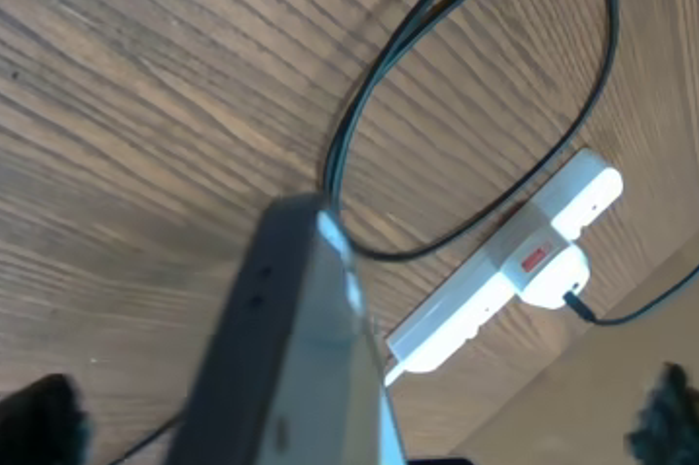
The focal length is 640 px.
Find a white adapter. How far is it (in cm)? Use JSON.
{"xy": [532, 265], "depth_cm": 41.5}
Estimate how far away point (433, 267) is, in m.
0.44
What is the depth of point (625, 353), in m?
0.76
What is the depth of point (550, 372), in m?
0.79
